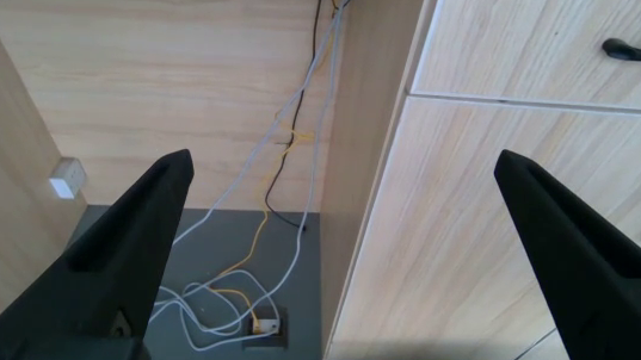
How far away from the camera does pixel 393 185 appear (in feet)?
1.572

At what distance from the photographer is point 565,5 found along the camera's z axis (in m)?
0.323

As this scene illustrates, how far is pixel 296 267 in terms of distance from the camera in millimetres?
1177

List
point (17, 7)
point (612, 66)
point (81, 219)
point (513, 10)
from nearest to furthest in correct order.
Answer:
point (513, 10) < point (612, 66) < point (17, 7) < point (81, 219)

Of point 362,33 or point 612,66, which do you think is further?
point 362,33

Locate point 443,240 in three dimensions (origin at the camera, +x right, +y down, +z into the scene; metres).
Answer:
(0.166, 0.084, 0.557)

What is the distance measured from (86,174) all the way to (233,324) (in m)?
0.609

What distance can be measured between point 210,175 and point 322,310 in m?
0.494

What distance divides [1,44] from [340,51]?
28.87 inches

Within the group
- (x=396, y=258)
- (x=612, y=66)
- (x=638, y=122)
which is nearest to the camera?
(x=612, y=66)

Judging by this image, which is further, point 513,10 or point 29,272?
point 29,272

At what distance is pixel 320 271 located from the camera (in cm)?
116.9

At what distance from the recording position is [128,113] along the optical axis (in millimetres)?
1028

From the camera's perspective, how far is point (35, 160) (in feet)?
3.322

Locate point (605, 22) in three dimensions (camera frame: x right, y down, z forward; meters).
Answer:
(0.227, -0.127, 0.333)

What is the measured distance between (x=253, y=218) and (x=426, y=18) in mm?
1008

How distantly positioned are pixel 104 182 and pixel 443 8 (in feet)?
3.797

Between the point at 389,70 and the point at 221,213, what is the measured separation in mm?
952

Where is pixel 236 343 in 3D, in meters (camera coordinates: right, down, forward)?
(-0.215, 0.422, 1.041)

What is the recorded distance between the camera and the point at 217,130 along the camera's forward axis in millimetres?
1065

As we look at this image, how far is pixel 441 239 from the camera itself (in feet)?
1.818

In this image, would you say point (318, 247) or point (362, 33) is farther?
point (318, 247)

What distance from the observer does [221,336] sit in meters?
1.048
